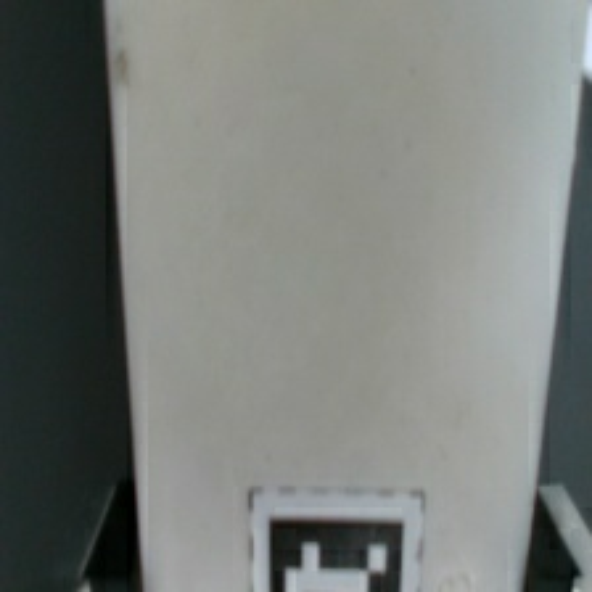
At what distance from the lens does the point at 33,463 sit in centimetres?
14.6

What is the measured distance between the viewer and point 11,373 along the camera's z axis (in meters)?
0.141

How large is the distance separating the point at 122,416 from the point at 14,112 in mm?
63

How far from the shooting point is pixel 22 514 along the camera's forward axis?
14.9 cm

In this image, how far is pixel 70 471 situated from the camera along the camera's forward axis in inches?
5.79

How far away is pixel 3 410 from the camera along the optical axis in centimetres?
14.2

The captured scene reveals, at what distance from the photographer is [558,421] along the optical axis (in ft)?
0.488

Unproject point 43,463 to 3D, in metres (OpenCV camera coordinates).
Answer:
(-0.090, 0.034, 0.146)

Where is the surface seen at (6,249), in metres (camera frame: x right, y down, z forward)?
(-0.095, -0.008, 0.135)

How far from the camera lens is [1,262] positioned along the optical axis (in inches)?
5.31

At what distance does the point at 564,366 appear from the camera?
5.72 inches

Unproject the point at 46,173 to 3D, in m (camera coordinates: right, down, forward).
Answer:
(-0.080, -0.021, 0.132)

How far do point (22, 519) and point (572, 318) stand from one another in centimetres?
19.6

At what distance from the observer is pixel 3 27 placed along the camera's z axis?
0.410 ft
